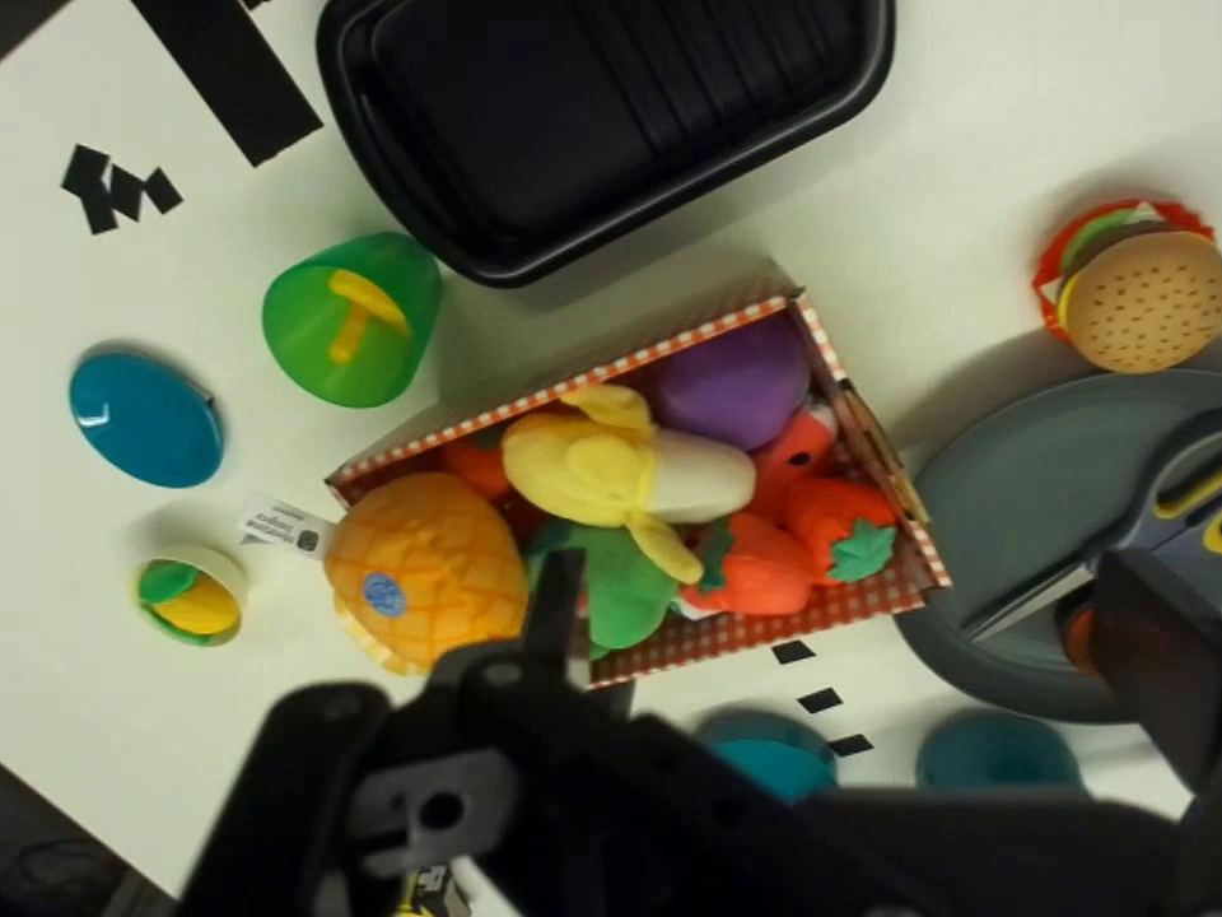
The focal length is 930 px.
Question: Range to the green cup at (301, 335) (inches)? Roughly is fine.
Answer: About 18 inches

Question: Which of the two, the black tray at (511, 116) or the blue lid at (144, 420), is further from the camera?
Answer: The blue lid

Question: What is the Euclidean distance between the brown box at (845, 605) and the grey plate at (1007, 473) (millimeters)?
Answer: About 129 millimeters

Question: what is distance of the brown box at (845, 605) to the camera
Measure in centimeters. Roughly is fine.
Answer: About 47 centimeters

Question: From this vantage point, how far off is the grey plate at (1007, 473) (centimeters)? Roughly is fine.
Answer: About 52 centimeters

